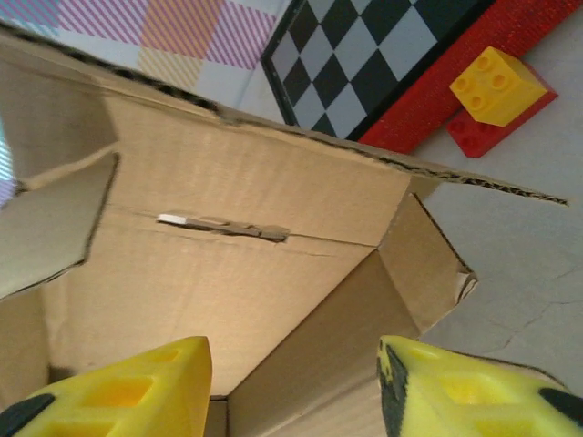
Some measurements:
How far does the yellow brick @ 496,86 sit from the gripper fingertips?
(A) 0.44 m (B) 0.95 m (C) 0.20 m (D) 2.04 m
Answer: C
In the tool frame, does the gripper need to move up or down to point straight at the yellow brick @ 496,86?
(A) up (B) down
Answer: A
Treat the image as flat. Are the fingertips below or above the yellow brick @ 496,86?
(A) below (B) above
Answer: A
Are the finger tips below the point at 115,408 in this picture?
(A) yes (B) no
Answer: B
